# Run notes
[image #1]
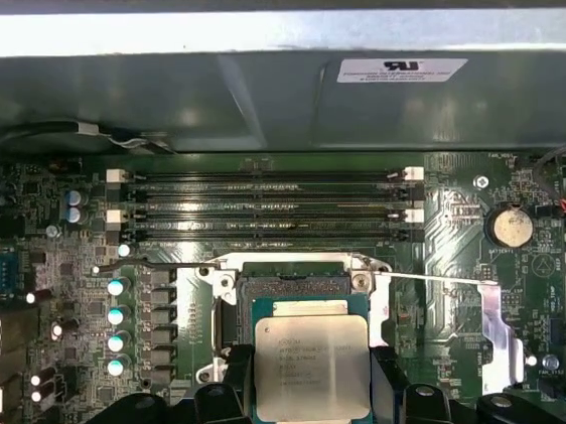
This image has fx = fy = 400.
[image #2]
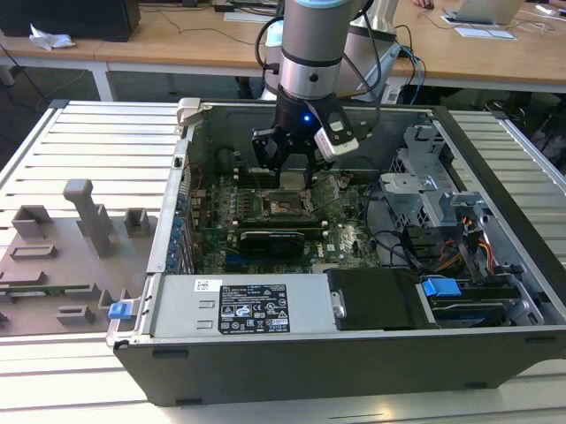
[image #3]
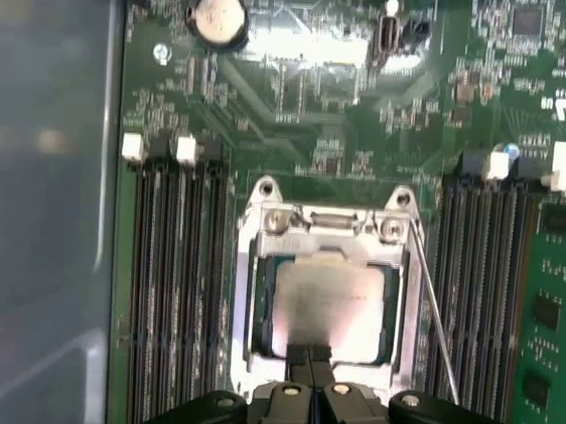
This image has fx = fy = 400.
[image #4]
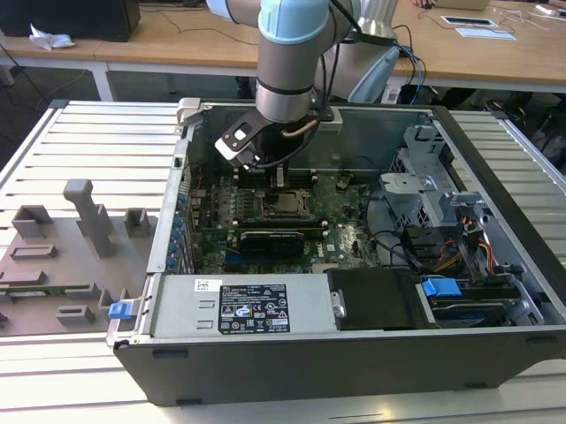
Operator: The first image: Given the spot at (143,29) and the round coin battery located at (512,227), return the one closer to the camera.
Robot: The spot at (143,29) is nearer.
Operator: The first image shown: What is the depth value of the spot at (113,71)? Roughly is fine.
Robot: About 11 cm from the camera.
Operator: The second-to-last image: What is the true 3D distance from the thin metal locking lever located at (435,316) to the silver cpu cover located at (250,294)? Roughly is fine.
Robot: Looks like 8 cm.
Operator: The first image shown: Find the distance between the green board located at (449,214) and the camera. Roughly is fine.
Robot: 21 cm from the camera.
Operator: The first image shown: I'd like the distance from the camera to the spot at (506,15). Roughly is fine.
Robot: Depth: 6 cm.
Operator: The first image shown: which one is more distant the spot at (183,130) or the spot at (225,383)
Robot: The spot at (183,130) is further.
